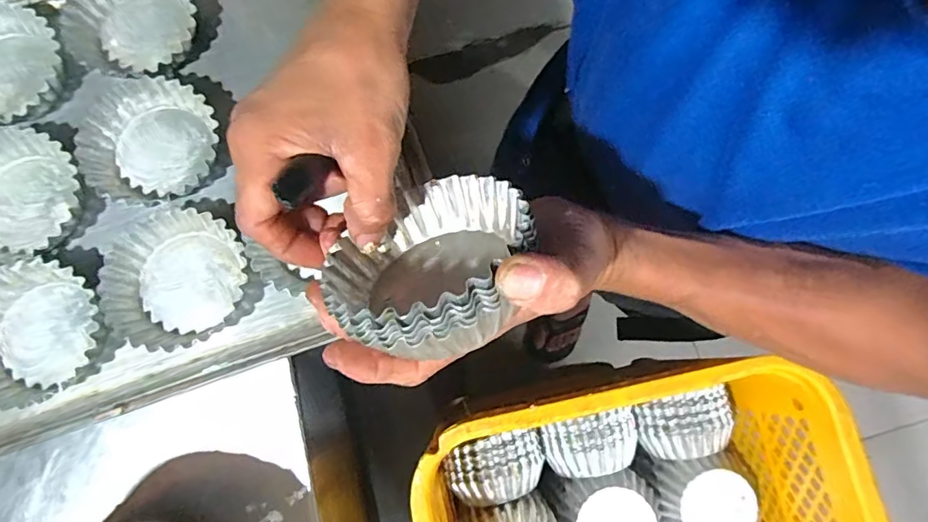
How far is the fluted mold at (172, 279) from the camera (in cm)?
38.3
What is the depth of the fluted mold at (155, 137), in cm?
40.3
